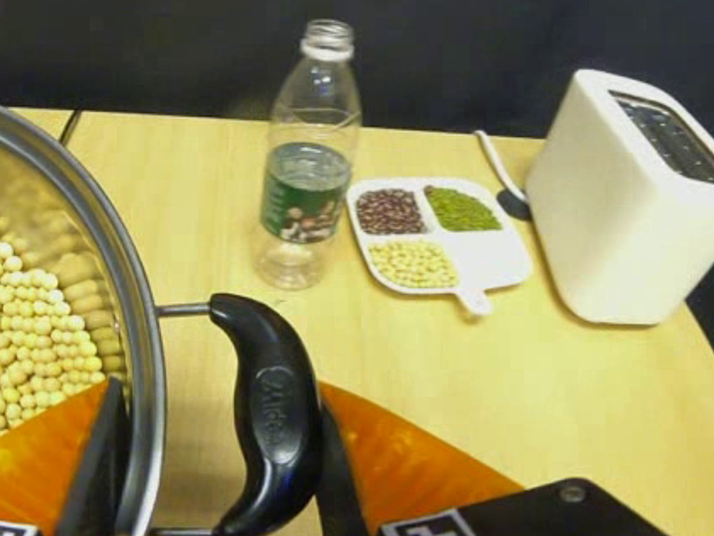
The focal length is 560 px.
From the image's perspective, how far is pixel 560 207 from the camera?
0.49 metres

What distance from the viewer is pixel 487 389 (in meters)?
0.40

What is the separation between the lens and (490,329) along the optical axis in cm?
44.1

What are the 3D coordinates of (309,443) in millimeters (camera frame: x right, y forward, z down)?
(-9, 129, 48)

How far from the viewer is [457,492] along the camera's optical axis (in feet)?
0.33

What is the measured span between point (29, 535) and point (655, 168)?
0.41 metres

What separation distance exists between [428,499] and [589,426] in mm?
336

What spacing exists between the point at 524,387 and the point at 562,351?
2.22 inches

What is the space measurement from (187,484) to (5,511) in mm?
248

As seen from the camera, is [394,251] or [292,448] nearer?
[292,448]

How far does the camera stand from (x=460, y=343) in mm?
427

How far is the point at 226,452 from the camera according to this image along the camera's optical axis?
0.33 meters

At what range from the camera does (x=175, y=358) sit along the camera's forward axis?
0.37 meters

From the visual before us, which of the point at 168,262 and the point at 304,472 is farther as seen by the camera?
the point at 168,262

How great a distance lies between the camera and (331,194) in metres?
0.36

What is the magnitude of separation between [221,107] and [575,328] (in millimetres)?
537

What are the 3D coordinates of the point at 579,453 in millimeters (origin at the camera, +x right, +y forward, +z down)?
(169, 361, 152)

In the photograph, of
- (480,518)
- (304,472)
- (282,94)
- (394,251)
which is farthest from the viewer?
(394,251)

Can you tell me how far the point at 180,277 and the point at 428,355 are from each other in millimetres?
205

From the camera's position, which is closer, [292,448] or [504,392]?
[292,448]

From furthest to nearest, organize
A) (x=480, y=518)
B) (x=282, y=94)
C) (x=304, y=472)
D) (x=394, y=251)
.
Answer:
(x=394, y=251)
(x=282, y=94)
(x=304, y=472)
(x=480, y=518)

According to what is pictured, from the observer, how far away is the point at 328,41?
29.9 centimetres

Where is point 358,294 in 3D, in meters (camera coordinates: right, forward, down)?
(0.003, 0.447, 0.023)
